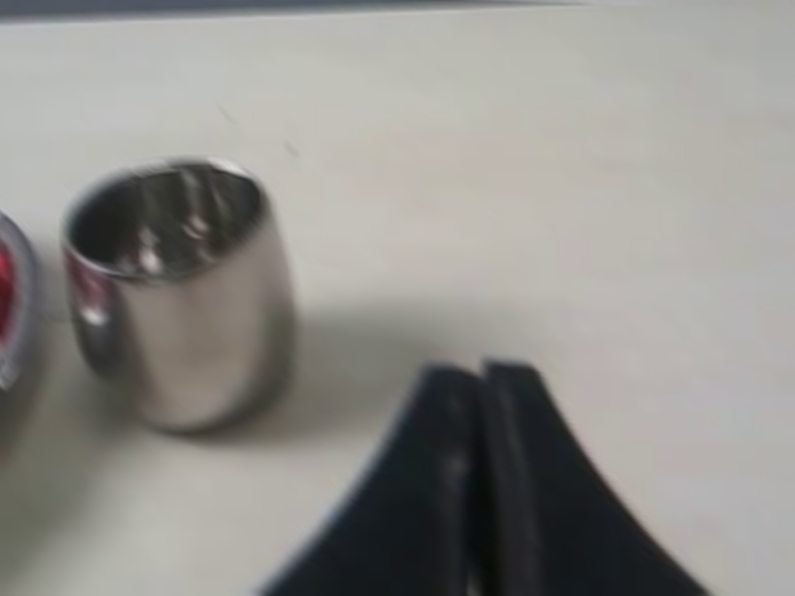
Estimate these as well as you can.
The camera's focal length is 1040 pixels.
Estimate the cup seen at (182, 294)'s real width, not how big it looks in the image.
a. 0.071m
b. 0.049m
a
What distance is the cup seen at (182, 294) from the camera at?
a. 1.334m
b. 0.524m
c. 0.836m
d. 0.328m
d
